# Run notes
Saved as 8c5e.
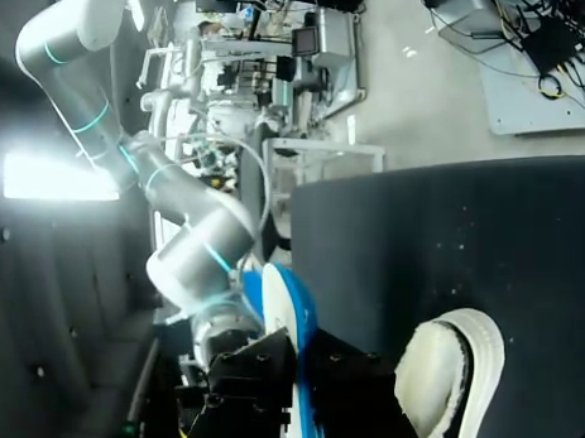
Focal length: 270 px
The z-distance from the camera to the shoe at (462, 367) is 13.2 centimeters.
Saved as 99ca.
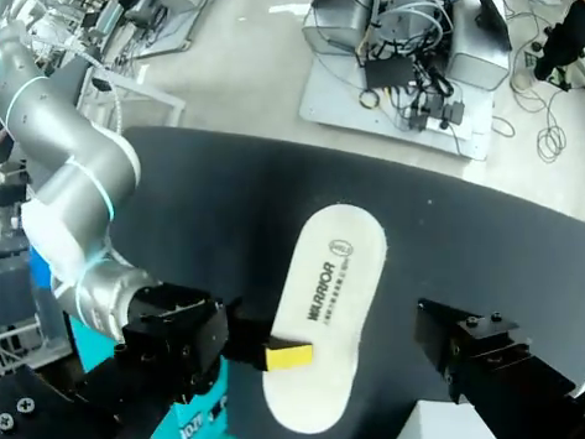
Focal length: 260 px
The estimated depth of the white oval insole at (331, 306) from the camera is 19.2 centimeters.
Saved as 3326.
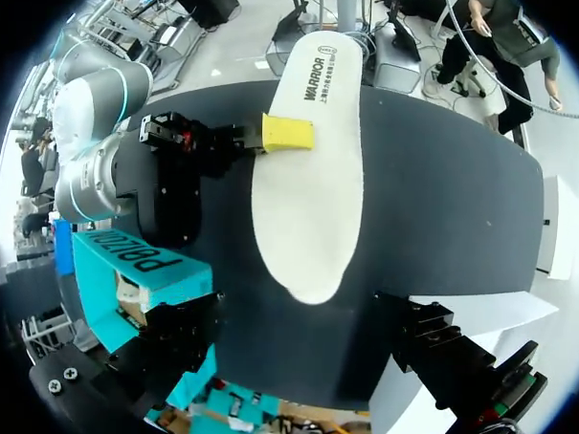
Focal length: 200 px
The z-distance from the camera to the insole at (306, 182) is 14.5 centimeters.
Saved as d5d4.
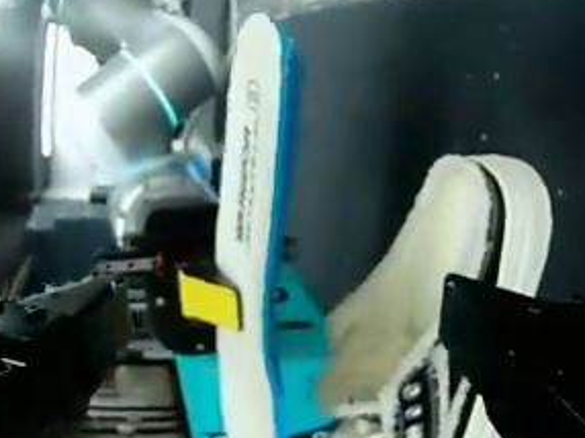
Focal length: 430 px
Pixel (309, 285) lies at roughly 57.6 centimeters from the camera.
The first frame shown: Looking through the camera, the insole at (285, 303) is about 11.2 centimeters away.
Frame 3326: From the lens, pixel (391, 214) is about 28.6 centimeters away.
